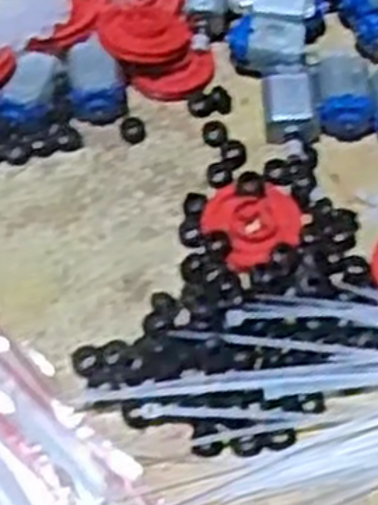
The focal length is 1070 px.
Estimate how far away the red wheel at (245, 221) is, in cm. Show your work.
Endpoints: (200, 224), (303, 224)
Real size: about 3.4 cm
Size in pixels = 303 - 200 = 103 px
Depth = focal length * real size / size in pixels = 1070 * 3.4 / 103 = 35.3 cm
